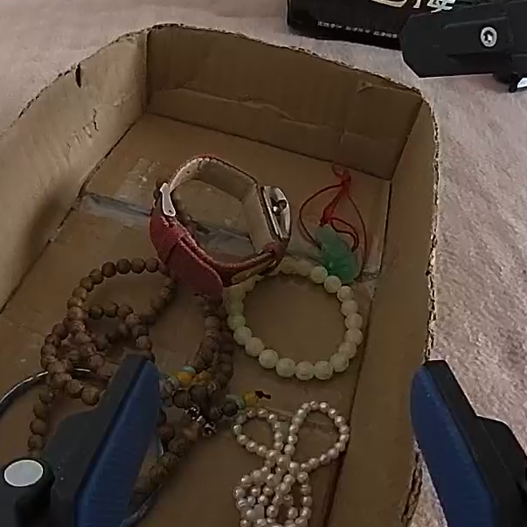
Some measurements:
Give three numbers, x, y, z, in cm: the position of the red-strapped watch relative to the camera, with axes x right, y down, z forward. (-2.8, 1.7, 20.9)
